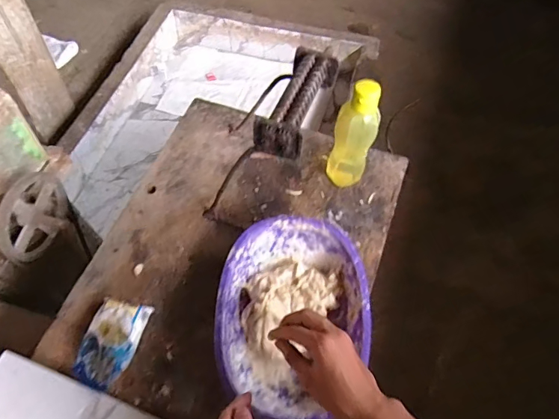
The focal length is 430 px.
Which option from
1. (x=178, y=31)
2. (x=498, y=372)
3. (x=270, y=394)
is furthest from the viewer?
(x=178, y=31)

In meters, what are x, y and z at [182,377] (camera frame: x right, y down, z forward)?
(-0.150, 0.257, 0.639)

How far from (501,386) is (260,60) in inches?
72.59

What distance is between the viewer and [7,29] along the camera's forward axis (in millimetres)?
1583

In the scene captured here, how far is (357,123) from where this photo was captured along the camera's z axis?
0.702m

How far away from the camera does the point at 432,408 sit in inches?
67.12

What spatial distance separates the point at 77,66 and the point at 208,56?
2.427ft

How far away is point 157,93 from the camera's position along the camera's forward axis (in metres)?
2.163

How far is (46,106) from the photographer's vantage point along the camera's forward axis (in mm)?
1882

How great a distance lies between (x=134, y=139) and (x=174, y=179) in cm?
125.1

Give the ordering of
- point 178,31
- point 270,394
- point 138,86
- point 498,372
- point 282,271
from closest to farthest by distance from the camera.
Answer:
point 270,394 → point 282,271 → point 498,372 → point 138,86 → point 178,31

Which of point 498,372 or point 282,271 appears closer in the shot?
point 282,271

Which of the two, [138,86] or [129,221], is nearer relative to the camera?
[129,221]

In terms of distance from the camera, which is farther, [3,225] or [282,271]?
[3,225]

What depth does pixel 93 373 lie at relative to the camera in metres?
0.615

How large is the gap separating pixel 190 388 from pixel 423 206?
174.2 cm

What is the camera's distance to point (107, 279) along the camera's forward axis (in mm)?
716

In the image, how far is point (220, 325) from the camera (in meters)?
0.616

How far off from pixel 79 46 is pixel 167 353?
2.261 metres

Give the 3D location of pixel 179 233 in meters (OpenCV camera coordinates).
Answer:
(-0.183, 0.045, 0.772)

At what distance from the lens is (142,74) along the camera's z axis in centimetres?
206.8

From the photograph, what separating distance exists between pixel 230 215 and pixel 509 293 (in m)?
1.362

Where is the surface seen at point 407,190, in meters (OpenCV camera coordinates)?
(0.638, -0.093, 2.207)
